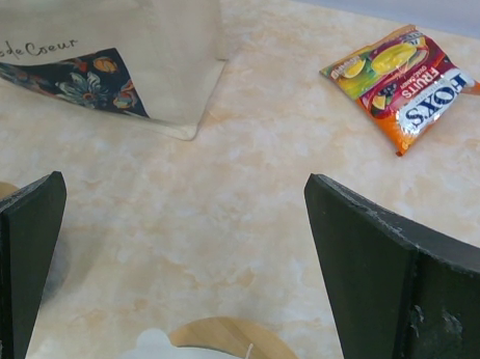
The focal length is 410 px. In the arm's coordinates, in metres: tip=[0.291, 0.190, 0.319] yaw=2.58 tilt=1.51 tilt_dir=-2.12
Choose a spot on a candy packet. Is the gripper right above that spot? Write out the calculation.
Candy packet: at (401, 78)
Spot straight below the gripper: (224, 335)
Error right in the picture ≈ 0.222 m
Error up in the picture ≈ 0.259 m
Picture right, in the arm's axes = (cos(yaw), sin(yaw)) = (cos(2.58), sin(2.58)) = (-0.846, 0.533)
Picture up, in the arm's axes = (-sin(yaw), cos(yaw)) = (-0.533, -0.846)
Move = error right · picture right + error up · picture up = 0.222 · (-0.846, 0.533) + 0.259 · (-0.533, -0.846) = (-0.326, -0.101) m
Goal = tip + move = (0.291, 0.190) + (-0.326, -0.101) = (-0.035, 0.089) m
Distance to move = √((-0.326)² + (-0.101)²) = 0.341 m
Lined up (within 0.02 m)? 0.341 ≥ 0.02, so no
